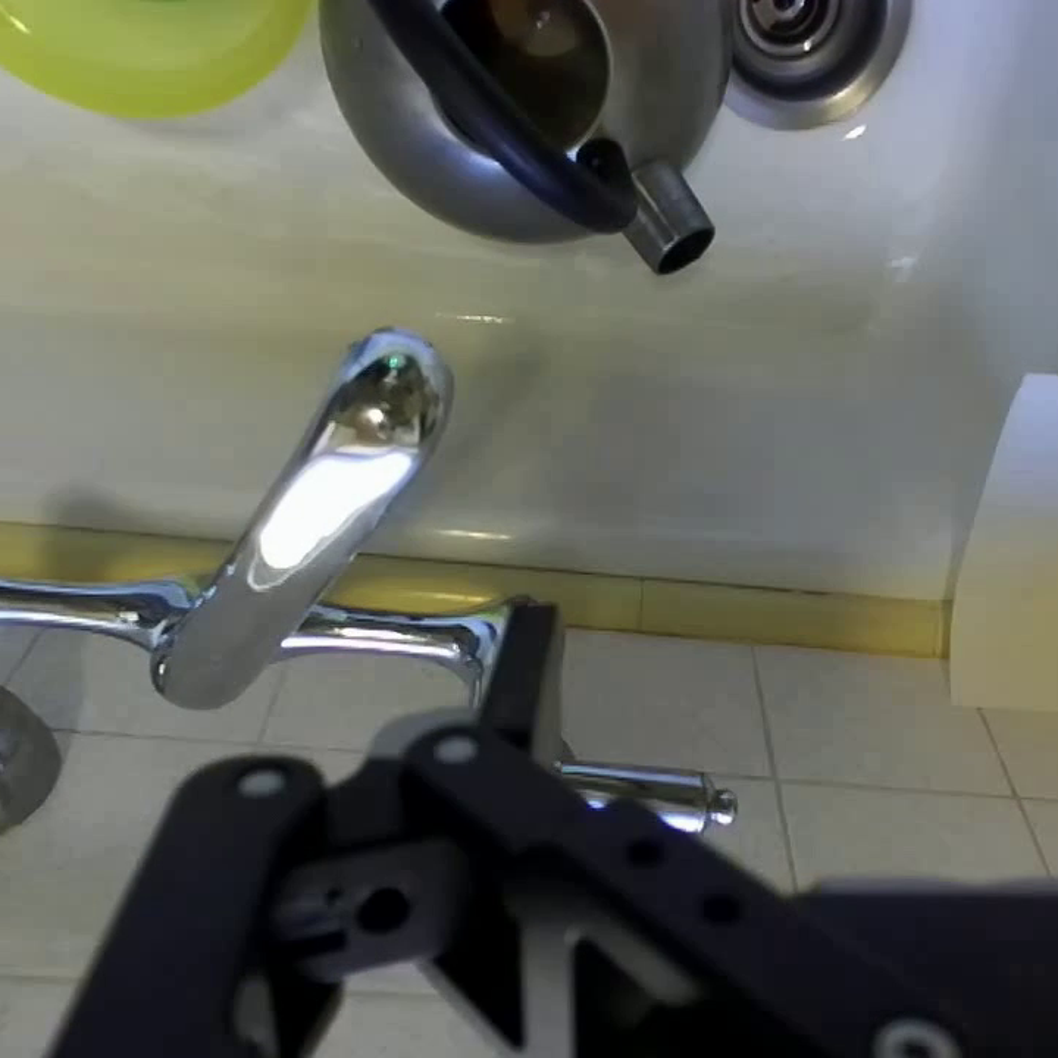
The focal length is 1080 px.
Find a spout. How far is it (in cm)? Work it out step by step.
Pixel: (362, 453)
Edge pixels: (265, 500), (352, 557)
Apparent size = √((352 - 265)² + (557 - 500)²) = 104 px
Physical size ≈ 2.5 cm
Depth = focal length · physical size / apparent size = 1080 · 2.5 / 104 = 26.0 cm
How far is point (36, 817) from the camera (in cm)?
39.9
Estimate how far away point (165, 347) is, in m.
0.593
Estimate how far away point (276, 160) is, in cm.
57.0
